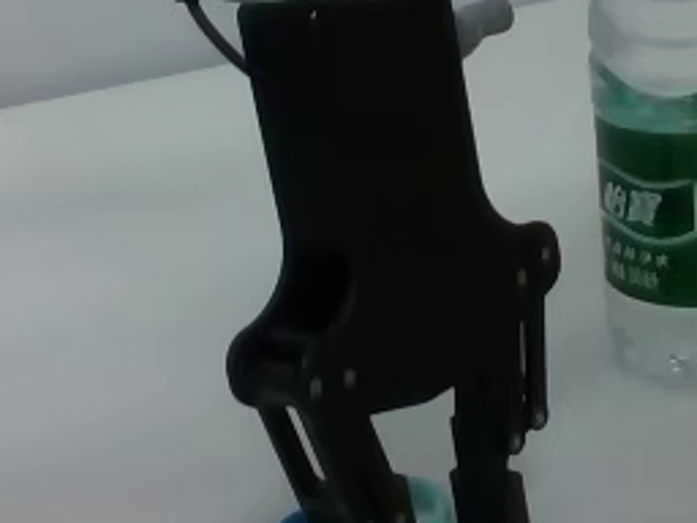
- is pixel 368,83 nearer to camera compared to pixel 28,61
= Yes
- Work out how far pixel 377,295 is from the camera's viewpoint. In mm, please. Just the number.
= 351
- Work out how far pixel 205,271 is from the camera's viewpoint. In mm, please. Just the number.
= 615
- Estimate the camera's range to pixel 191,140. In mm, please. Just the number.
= 764
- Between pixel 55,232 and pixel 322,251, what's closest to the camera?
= pixel 322,251
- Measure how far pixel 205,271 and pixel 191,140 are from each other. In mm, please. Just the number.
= 162
